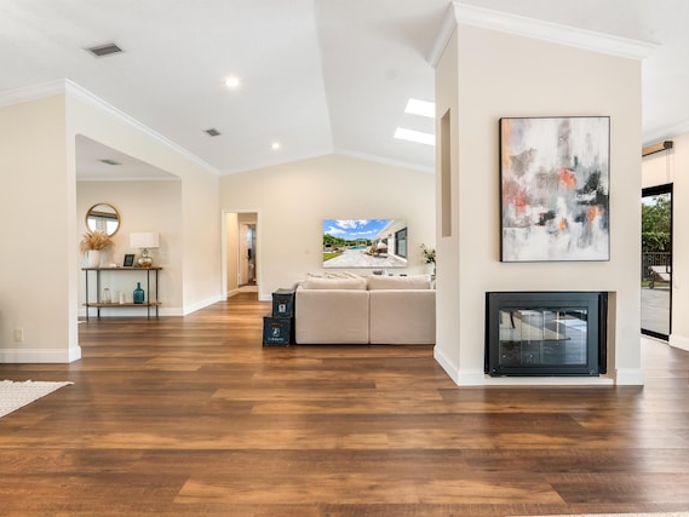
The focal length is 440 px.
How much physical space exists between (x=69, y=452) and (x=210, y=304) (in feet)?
21.7

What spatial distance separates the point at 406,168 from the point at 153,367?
269 inches

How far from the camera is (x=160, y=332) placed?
20.2 ft

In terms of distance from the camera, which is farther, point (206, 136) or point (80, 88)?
point (206, 136)

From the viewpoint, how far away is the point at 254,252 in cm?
1440

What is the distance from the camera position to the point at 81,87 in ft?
15.0

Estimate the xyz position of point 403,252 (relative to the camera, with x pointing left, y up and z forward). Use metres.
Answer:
(-1.28, 0.13, 9.48)

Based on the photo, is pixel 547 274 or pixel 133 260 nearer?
pixel 547 274

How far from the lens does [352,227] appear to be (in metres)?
9.52

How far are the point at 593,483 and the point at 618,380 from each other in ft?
6.11

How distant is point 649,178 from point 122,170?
758 centimetres

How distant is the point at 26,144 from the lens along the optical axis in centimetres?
444

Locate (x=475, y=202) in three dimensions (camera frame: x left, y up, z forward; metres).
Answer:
(-1.08, 0.46, 3.61)

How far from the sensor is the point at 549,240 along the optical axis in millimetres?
3581

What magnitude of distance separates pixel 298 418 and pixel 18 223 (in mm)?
3634

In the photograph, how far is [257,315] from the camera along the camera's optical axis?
757cm

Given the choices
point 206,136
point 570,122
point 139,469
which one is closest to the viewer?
point 139,469

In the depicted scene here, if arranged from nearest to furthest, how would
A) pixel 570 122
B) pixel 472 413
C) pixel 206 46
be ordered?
pixel 472 413 → pixel 570 122 → pixel 206 46

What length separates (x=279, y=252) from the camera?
31.6 feet

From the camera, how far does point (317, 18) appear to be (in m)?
4.08

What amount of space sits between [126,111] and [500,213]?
4622 millimetres

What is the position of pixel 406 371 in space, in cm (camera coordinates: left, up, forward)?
(-58, -105, 410)

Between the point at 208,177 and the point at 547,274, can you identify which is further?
the point at 208,177
